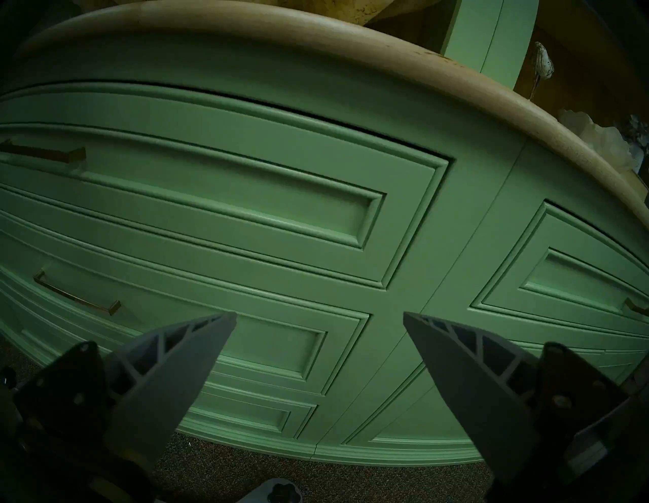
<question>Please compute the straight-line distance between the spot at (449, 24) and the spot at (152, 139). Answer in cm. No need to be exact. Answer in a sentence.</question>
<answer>The spot at (449, 24) and the spot at (152, 139) are 34 cm apart.</answer>
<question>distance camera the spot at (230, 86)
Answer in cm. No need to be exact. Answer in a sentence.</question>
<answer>The distance from the camera to the spot at (230, 86) is 16 cm.</answer>
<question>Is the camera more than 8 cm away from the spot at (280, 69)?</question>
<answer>yes</answer>
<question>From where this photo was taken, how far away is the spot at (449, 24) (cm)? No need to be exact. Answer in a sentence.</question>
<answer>The z-distance from the camera to the spot at (449, 24) is 23 cm.</answer>
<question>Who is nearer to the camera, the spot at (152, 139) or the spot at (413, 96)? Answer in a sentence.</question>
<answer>Comparing the spot at (152, 139) with the spot at (413, 96), the nearer to the camera is the spot at (413, 96).</answer>
